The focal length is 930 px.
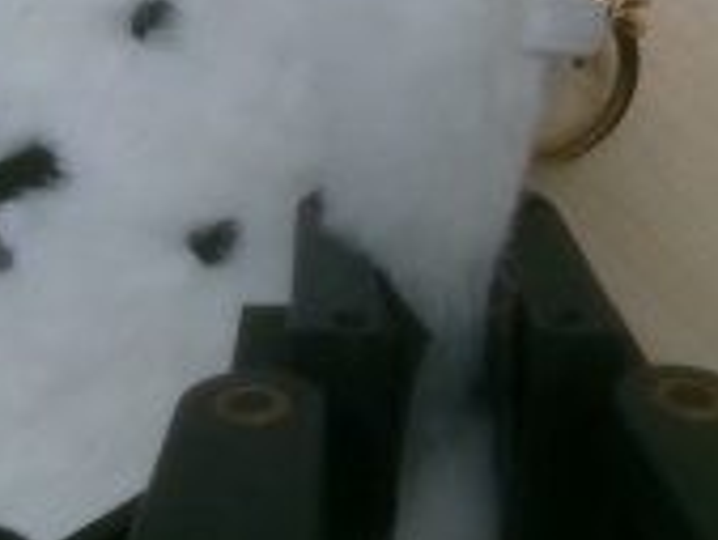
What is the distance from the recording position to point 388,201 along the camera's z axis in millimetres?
90

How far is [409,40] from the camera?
3.43 inches

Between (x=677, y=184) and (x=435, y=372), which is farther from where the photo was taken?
(x=677, y=184)

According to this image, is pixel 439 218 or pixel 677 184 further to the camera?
pixel 677 184

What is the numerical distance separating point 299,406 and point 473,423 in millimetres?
24

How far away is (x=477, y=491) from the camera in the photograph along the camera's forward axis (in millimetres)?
92

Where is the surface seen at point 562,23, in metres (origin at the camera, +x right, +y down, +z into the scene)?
(0.020, -0.025, 0.092)

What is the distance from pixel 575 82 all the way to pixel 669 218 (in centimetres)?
2.4

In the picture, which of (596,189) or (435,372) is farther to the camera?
(596,189)

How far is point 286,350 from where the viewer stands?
8.4 cm

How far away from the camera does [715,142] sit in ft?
0.425

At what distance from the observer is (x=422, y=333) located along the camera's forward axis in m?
0.090

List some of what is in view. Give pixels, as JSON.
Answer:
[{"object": "gold ring", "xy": [592, 99]}]

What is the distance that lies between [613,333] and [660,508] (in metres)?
0.017

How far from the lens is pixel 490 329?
0.294 feet

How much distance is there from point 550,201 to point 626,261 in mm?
16

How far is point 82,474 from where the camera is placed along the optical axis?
12.8cm

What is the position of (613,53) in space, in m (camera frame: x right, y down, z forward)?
(0.036, -0.031, 0.129)
